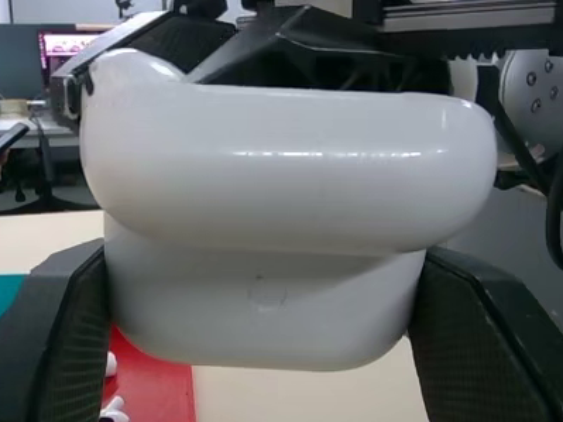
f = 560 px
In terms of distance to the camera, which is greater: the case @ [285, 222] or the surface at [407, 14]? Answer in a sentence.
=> The surface at [407, 14] is the farther one.
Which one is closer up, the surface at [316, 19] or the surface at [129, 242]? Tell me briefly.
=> Going with the surface at [129, 242].
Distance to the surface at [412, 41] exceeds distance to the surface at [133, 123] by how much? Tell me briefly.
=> 0.068m.
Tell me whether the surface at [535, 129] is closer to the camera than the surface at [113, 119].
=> No
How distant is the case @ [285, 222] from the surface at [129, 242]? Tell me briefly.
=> approx 0.027m
